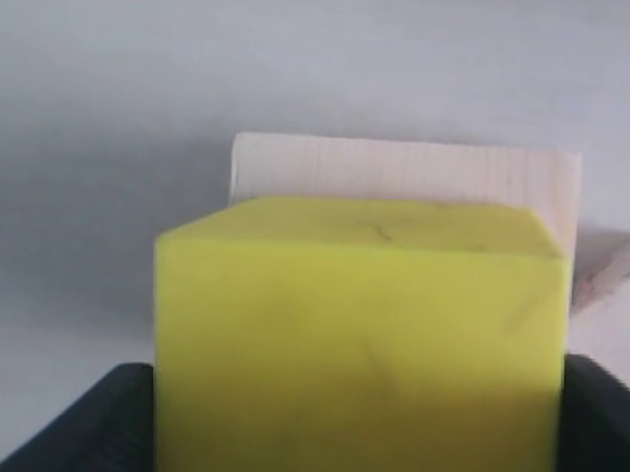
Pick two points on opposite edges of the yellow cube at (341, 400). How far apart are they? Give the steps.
True size ≈ 5.4 cm
Opposite edges: (157, 400), (557, 400)
Apparent size = 557 - 157 = 400 px
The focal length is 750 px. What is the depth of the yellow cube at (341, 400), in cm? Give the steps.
Distance from the camera = focal length * true size / apparent size = 750 * 5.4 / 400 = 10.1 cm
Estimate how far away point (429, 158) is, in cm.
16.8
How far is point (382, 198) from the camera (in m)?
0.17
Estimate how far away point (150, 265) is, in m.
0.27
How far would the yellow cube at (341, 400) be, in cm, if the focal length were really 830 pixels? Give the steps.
Distance from the camera = focal length * true size / apparent size = 830 * 5.4 / 400 = 11.2 cm
